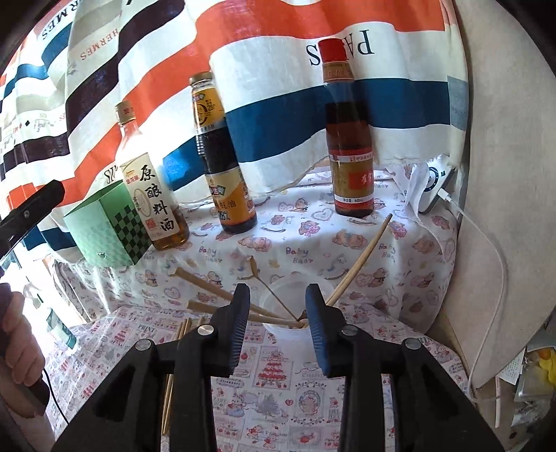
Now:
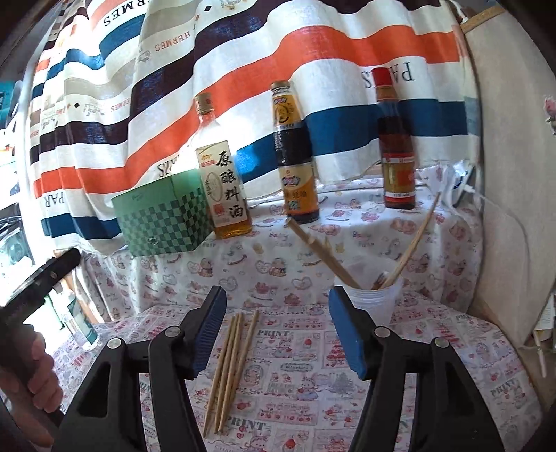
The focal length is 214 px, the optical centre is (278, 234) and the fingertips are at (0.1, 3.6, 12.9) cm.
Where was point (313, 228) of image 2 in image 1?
[242, 243]
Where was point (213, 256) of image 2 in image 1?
[153, 268]
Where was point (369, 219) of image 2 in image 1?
[307, 232]
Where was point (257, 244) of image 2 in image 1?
[189, 259]
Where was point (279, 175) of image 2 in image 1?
[206, 182]
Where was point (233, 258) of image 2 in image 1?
[171, 270]
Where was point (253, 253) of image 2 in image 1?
[187, 266]
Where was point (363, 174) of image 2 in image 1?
[307, 172]
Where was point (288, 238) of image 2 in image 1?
[217, 253]
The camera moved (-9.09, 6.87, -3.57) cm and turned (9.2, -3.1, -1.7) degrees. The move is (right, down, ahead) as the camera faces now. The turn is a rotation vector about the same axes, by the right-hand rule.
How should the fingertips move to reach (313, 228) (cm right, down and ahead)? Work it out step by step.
Same point in image 1: (242, 243)
Lens distortion: small
With the camera's turn undone = (242, 243) rotated by (-9.2, 3.1, 1.7) degrees = (252, 277)
Shift in x = 252 - 313 = -61 px
Pixels from centre = 252 - 278 = -26 px
Depth = (focal length × move right - pixels from centre × move ahead) / shift = (214 × (-9.09) - (-26) × (-3.57)) / (-61) = (-1945.26 - 92.82) / (-61) = -2038.08 / (-61) = 33.4 cm
Right of the camera ≈ 5.6 cm
Down from the camera ≈ -1.0 cm
Offset = (right, down, depth) - fingertips = (5.6, -1.0, 33.4) - (0.1, 3.6, 12.9) = (5.5, -4.6, 20.5) cm
If I closed now, would that point be between the fingertips? no
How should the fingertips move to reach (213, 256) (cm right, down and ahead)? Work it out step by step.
Same point in image 1: (153, 268)
Lens distortion: too large to triangulate
Depth by eye ≈ 36.5 cm
Right of the camera ≈ -11.5 cm
Down from the camera ≈ 3.8 cm
Offset = (right, down, depth) - fingertips = (-11.5, 3.8, 36.5) - (0.1, 3.6, 12.9) = (-11.6, 0.2, 23.6) cm
If I closed now, would that point be between the fingertips? no
